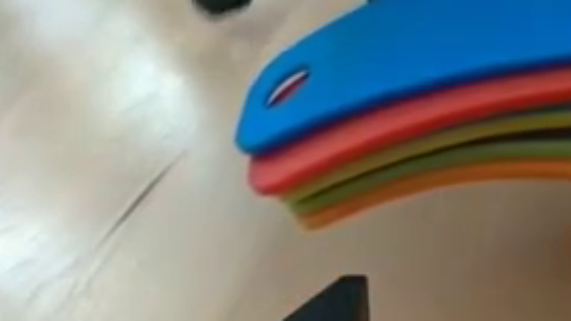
Query: What's the distance from my viewpoint to the spot at pixel (265, 124)? Give it in centimeters.
Result: 11.9 cm.
Query: Which one is less deep in the scene, the spot at pixel (220, 315) or the spot at pixel (180, 141)?
Result: The spot at pixel (220, 315).
Query: Report the depth value at the spot at pixel (397, 147). Give it in centimeters.
Result: 10.6 cm.
Query: how far the spot at pixel (107, 207) from the spot at pixel (180, 141)
Give it in centimeters.
Result: 3.2 cm.
Query: Quick one: the spot at pixel (24, 141) nearer the lens than the spot at pixel (510, 30)? Yes or no?
Result: No.
Query: The spot at pixel (107, 207) is less than 10 cm from camera, true? Yes or no?
Result: No.
